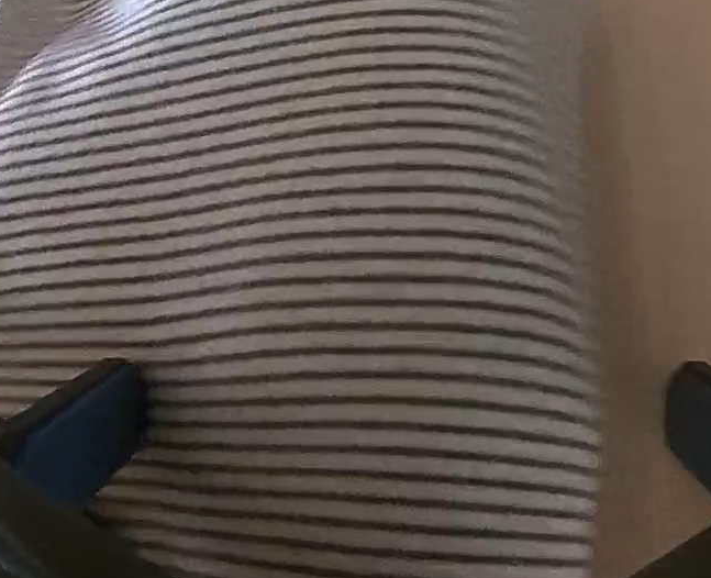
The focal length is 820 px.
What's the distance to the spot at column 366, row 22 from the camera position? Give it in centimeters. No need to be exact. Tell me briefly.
Roughly 14 cm from the viewpoint.

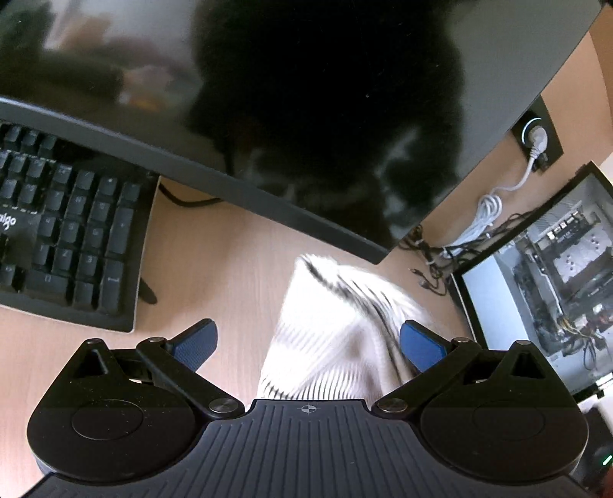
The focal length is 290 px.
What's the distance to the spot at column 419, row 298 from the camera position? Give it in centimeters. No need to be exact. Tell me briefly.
Roughly 45 cm from the viewpoint.

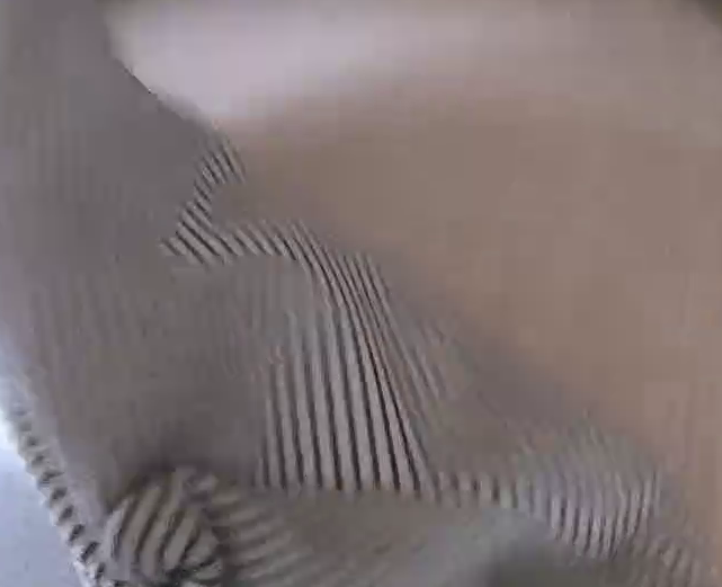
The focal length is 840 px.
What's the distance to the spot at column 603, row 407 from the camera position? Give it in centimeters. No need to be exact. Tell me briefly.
Roughly 23 cm from the viewpoint.

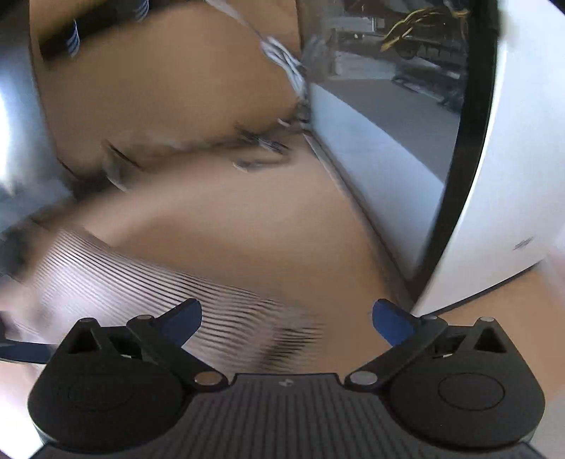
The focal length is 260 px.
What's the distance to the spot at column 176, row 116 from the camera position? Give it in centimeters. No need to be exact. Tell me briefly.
Roughly 41 cm from the viewpoint.

